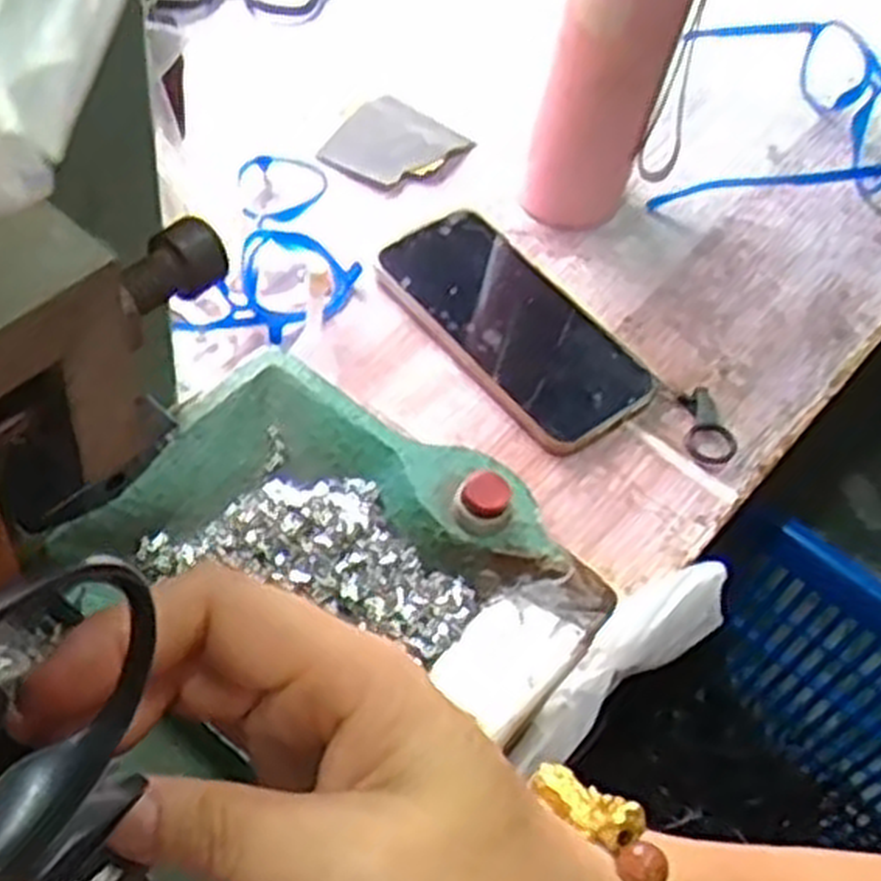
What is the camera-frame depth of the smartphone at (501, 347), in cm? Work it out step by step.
Edges: (415, 229), (614, 428)
Actual size across the view ≈ 15.4 cm
Size in the image = √((614 − 415)² + (428 − 229)²) = 281 px
Focal length ≈ 1040 px
Depth = focal length × actual size / size in the image = 1040 × 15.4 / 281 = 57.0 cm
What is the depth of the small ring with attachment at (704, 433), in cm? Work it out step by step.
Edges: (679, 394), (722, 467)
Actual size across the view ≈ 4.5 cm
Size in the image = √((722 − 679)² + (467 − 394)²) = 85 px
Depth = focal length × actual size / size in the image = 1040 × 4.5 / 85 = 55.1 cm
